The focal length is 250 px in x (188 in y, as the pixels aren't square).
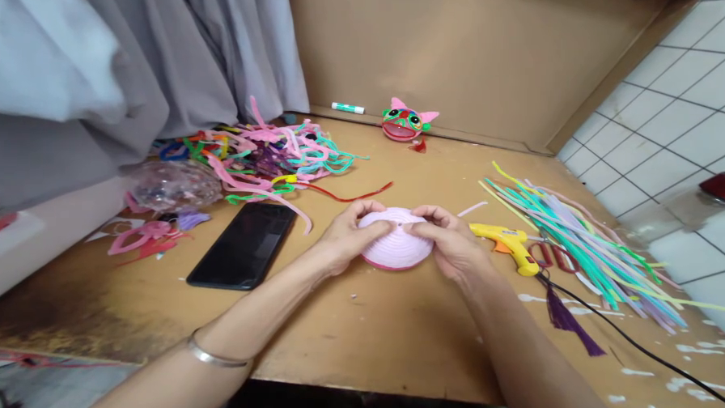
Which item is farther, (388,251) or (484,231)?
(484,231)

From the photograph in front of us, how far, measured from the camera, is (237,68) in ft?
1.352

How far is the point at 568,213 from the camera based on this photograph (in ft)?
1.538

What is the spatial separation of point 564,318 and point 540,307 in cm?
3.0

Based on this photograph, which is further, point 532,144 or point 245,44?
point 532,144

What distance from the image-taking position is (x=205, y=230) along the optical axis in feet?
1.225

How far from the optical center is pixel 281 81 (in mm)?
539

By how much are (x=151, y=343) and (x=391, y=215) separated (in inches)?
11.49

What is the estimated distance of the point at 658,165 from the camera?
0.458 meters

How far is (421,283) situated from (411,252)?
88 mm

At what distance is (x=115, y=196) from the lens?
37.0 centimetres

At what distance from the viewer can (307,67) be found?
2.300 feet

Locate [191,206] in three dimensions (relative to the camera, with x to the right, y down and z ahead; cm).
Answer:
(-22.7, 0.4, 36.0)

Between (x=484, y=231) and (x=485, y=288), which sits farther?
(x=484, y=231)

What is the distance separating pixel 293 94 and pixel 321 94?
20.1 cm

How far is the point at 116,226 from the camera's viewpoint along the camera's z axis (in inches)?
14.52

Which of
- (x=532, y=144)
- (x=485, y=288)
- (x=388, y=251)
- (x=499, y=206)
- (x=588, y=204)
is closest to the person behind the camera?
(x=485, y=288)

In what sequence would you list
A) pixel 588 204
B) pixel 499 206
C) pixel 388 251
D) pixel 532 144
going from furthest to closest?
1. pixel 532 144
2. pixel 588 204
3. pixel 499 206
4. pixel 388 251

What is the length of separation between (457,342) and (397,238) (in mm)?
176

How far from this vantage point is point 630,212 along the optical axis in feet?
1.630

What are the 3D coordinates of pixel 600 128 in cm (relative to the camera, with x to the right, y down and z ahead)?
(62.6, -26.3, 60.6)

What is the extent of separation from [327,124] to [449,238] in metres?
0.595

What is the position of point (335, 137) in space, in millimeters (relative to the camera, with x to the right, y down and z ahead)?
(-68, -233, 673)
